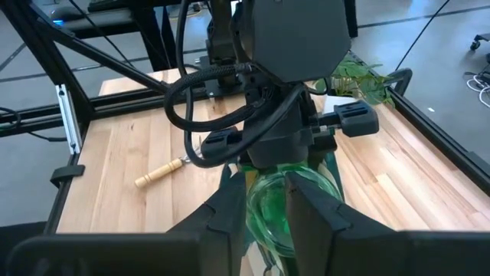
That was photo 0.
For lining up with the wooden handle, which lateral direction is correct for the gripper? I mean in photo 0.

left

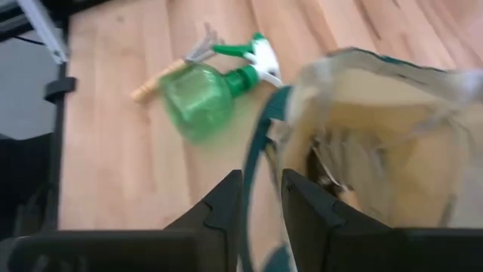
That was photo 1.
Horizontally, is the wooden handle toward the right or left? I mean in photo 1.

left

